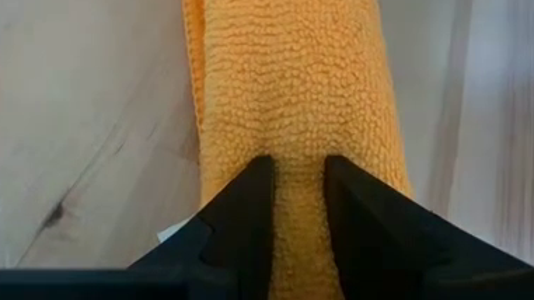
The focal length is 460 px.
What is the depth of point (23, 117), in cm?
10.9
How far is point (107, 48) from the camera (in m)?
0.122
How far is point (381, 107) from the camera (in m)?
0.113
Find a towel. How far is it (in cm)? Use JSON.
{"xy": [293, 94], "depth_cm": 10.9}
